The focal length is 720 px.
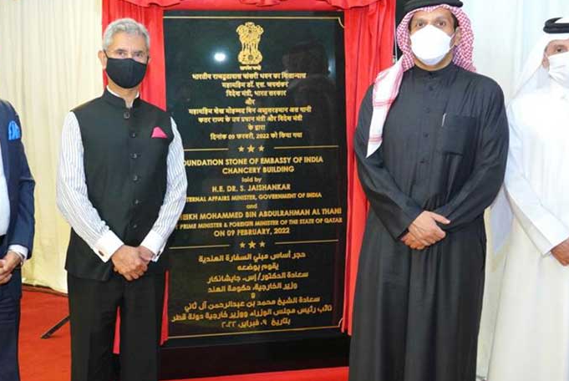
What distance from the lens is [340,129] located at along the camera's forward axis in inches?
143

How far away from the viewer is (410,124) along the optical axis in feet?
9.59

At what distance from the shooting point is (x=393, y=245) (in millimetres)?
2918

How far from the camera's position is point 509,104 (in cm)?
318

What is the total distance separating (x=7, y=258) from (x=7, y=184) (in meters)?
0.27

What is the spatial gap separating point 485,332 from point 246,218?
1.80 meters

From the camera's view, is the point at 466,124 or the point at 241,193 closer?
the point at 466,124

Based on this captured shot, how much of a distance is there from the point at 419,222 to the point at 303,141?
3.26ft

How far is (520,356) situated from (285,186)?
133 cm

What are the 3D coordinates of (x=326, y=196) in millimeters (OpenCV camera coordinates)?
(211, 32, 3656)

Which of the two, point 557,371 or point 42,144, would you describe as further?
point 42,144

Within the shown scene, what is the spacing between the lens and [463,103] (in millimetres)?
2906

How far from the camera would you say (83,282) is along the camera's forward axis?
9.12 feet

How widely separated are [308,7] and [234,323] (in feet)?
5.28

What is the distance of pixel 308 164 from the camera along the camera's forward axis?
3.62 metres

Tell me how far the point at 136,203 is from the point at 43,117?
4024 mm

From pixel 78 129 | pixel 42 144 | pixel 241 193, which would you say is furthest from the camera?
pixel 42 144

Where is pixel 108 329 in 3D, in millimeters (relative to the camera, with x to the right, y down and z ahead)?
(-701, 553, 2832)

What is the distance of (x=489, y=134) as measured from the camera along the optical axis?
2892 mm

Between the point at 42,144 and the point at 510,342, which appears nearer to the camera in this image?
the point at 510,342

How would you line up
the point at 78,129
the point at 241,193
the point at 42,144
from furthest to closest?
the point at 42,144, the point at 241,193, the point at 78,129

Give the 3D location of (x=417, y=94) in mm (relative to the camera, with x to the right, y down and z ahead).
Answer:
(543, -391, 2959)

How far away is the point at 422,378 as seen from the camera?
112 inches
